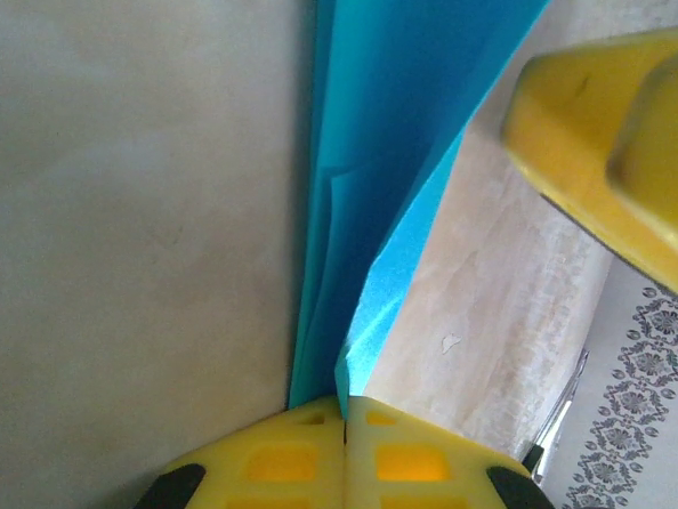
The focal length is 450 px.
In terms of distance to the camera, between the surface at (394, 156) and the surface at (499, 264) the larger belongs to the surface at (499, 264).
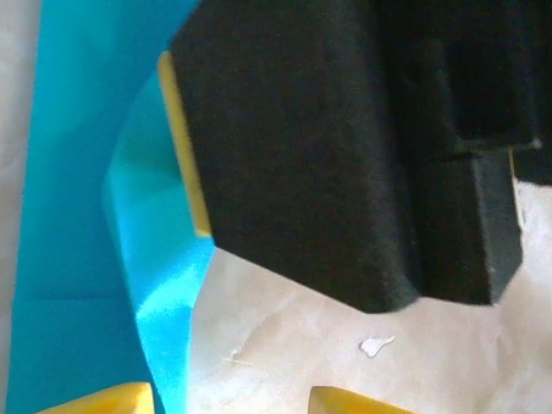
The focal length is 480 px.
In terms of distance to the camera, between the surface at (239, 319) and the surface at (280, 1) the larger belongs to the surface at (239, 319).
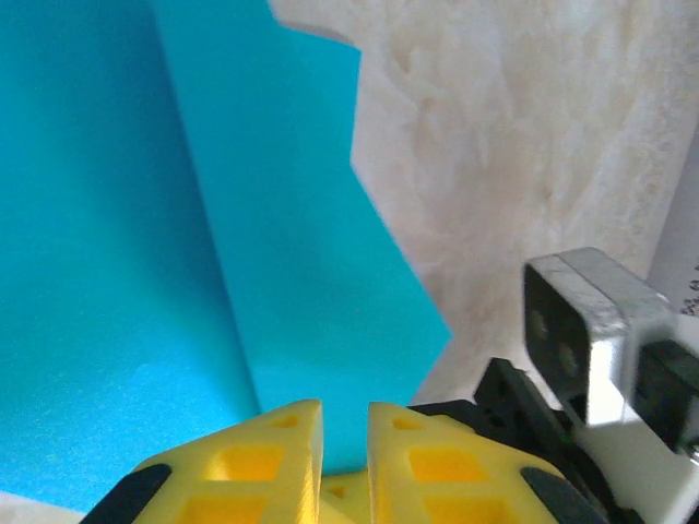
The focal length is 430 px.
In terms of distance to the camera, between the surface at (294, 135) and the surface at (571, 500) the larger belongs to the surface at (294, 135).
